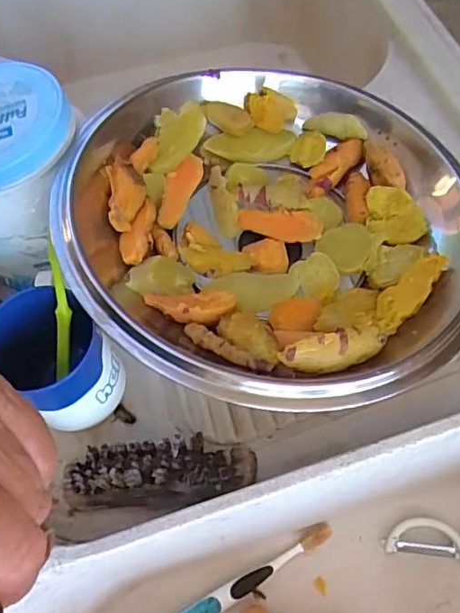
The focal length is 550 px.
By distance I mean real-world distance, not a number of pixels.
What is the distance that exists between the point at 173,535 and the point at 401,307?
0.23m

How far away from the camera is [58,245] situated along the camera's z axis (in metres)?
0.37

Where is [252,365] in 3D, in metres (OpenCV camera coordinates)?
(0.015, 0.037, 0.349)

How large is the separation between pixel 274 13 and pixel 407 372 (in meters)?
0.67

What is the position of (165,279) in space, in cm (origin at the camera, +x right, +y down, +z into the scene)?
(-4.6, -1.9, 39.1)

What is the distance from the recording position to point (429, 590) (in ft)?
1.59

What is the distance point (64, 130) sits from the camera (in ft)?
1.38

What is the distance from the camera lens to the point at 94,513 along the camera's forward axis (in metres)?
0.44

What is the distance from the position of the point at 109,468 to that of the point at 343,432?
0.18m

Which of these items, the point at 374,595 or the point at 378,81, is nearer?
the point at 374,595

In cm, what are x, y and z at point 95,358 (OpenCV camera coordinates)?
(-10.0, 3.9, 41.5)

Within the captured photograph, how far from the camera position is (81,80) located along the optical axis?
88.3 cm

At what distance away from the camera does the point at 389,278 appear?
414 mm

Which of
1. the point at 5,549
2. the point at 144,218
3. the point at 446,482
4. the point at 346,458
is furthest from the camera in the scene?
the point at 446,482

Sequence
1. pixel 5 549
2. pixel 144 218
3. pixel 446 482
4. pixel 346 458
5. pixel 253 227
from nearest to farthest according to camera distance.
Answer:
pixel 5 549
pixel 346 458
pixel 144 218
pixel 253 227
pixel 446 482

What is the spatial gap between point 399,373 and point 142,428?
0.23 m

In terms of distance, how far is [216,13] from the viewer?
81.9 centimetres

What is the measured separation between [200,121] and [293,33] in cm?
45.3

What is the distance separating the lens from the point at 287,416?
0.43 metres

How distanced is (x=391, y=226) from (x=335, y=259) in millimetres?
58

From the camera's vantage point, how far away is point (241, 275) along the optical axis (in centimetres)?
41.7

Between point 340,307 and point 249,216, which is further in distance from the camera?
point 249,216
